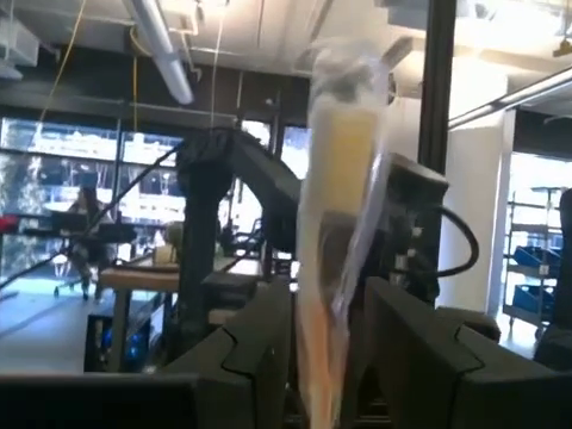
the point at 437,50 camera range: 0.60 m
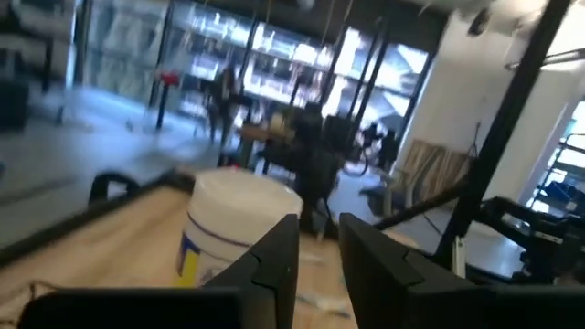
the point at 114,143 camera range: 3.44 m
